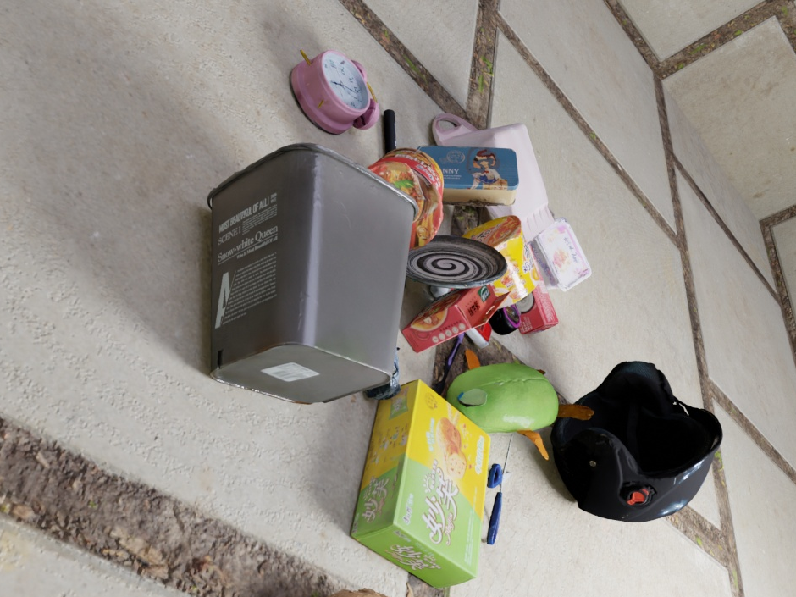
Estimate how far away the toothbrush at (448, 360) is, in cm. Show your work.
Edges: (460, 334), (436, 392)
Real span across the view ≈ 9.5 cm
Span in pixels = √((460 − 436)² + (392 − 334)²) = 63 px
Focal length ≈ 780 px
Depth = focal length × real span / span in pixels = 780 × 9.5 / 63 = 117.6 cm
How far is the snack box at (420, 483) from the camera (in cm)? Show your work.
Edges: (444, 399), (409, 573)
Real span across the view ≈ 22.3 cm
Span in pixels = √((444 − 409)² + (573 − 399)²) = 177 px
Depth = focal length × real span / span in pixels = 780 × 22.3 / 177 = 98.3 cm
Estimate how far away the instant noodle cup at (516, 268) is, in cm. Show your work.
Edges: (485, 222), (525, 297)
Real span across the view ≈ 14.0 cm
Span in pixels = √((525 − 485)² + (297 − 222)²) = 85 px
Depth = focal length × real span / span in pixels = 780 × 14.0 / 85 = 128.5 cm
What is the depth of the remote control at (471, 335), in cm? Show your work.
Edges: (428, 287), (489, 341)
Real span across the view ≈ 13.0 cm
Span in pixels = √((489 − 428)² + (341 − 287)²) = 81 px
Depth = focal length × real span / span in pixels = 780 × 13.0 / 81 = 125.2 cm
